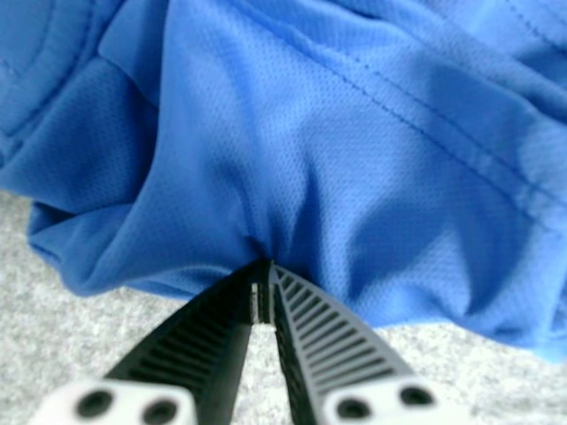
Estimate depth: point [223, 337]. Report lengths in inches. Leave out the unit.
3.7
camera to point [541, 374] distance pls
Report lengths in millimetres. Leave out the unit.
126
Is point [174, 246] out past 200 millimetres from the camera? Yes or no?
no
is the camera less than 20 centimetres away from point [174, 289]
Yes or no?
yes
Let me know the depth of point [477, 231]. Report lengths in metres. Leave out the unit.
0.115
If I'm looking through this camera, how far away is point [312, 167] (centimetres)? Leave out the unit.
11.4
